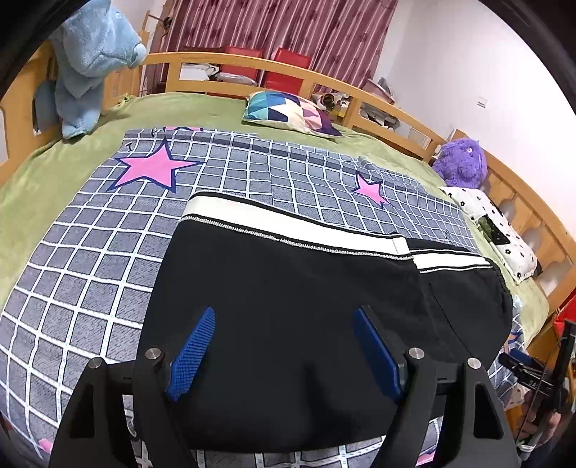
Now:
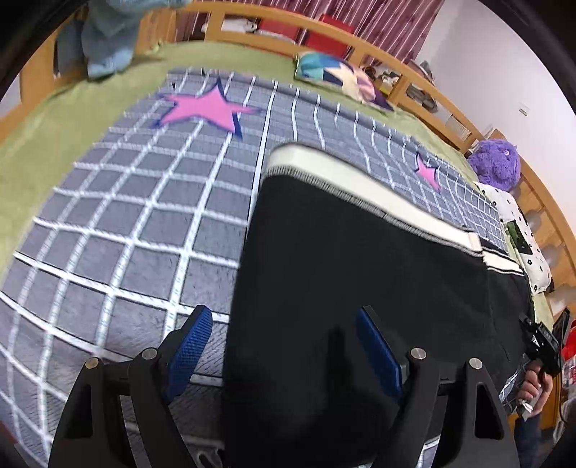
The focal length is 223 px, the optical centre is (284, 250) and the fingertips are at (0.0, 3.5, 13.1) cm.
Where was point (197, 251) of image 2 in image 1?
[129, 282]
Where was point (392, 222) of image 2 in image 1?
[290, 243]
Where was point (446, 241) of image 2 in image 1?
[358, 251]
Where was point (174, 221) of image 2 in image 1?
[117, 263]
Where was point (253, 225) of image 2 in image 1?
[165, 261]
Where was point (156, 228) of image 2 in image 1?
[105, 268]
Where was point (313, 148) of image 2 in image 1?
[214, 194]
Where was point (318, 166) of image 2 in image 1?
[217, 208]
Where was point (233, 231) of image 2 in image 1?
[155, 267]
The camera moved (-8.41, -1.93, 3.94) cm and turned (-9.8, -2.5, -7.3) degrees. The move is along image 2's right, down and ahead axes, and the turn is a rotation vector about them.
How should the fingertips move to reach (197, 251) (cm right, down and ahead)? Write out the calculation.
In image 1: (129, 282)
Lens distortion: too large to triangulate
Depth ≈ 14.6 cm
Right of the camera ≈ -6.0 cm
Down from the camera ≈ 0.0 cm
Offset = (right, down, depth) - fingertips = (-6.0, 0.0, 14.6) - (0.0, 3.5, 13.1) = (-6.0, -3.5, 1.5) cm
Between the fingers? no
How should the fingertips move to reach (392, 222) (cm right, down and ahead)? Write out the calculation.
In image 1: (290, 243)
Lens distortion: too large to triangulate
Depth ≈ 19.0 cm
Right of the camera ≈ 10.1 cm
Down from the camera ≈ -2.7 cm
Offset = (right, down, depth) - fingertips = (10.1, -2.7, 19.0) - (0.0, 3.5, 13.1) = (10.1, -6.2, 5.9) cm
Between the fingers? no
